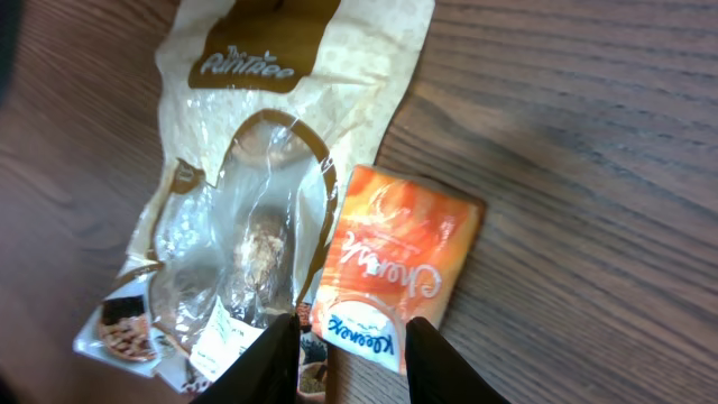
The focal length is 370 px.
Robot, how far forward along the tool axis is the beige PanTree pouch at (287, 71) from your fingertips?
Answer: Approximately 3.9 in.
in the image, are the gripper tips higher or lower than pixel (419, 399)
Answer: In the image, the gripper tips appear higher than pixel (419, 399).
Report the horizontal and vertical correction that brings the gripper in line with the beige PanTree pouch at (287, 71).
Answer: Go 1.2 in left and 2.2 in up.
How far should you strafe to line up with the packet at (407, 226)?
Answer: Estimate: 0.8 in right.
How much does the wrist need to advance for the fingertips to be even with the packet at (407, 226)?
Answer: Something like 2.1 in.
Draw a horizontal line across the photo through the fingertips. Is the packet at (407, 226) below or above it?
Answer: In the photo, the packet at (407, 226) is above the fingertips.
